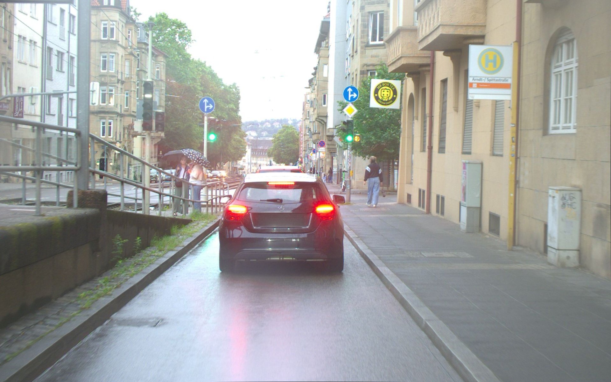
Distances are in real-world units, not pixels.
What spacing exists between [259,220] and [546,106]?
5928 millimetres

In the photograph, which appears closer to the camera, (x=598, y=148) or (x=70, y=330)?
(x=70, y=330)

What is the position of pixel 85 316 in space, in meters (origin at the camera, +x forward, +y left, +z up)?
(10.08, 2.01, -1.19)

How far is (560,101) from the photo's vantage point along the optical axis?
57.4ft

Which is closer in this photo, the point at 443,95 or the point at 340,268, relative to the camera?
the point at 340,268

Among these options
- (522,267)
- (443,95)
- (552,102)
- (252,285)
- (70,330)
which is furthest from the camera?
(443,95)

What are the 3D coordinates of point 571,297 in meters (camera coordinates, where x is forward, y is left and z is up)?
(11.95, -2.94, -1.20)

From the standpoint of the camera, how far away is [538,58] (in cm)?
1863

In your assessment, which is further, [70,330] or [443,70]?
[443,70]

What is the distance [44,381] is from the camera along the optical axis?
25.3 feet

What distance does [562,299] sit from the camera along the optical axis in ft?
39.0

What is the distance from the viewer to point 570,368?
25.9 feet

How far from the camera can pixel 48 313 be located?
10.1 metres

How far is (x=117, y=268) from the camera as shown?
13898 millimetres

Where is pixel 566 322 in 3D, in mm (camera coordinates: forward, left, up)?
(10189, -2457, -1256)

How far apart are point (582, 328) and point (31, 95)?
68054 mm

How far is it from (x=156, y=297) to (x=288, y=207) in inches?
115

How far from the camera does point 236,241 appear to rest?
1475cm

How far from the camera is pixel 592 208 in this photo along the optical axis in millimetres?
15062

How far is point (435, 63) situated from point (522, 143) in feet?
43.5

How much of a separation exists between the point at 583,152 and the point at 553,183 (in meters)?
1.89

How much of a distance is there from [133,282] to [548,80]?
8.44 m

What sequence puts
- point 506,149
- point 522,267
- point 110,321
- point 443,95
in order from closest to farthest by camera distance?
point 110,321, point 522,267, point 506,149, point 443,95
